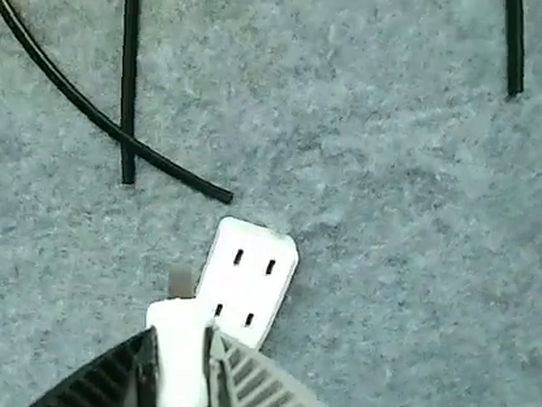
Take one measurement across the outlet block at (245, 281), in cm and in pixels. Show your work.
Real span ~ 3.1 cm
Opposite edges: (204, 267), (285, 296)
Apparent span = sqrt((285 - 204)**2 + (296 - 267)**2) = 86 px
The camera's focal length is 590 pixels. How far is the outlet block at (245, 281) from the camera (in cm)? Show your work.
Distance from the camera = focal length * real span / apparent span = 590 * 3.1 / 86 = 21.3 cm
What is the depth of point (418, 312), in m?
0.232
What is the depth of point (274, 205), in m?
0.222
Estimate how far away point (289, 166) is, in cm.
21.8
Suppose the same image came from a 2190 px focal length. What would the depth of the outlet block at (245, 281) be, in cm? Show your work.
Distance from the camera = focal length * real span / apparent span = 2190 * 3.1 / 86 = 78.9 cm
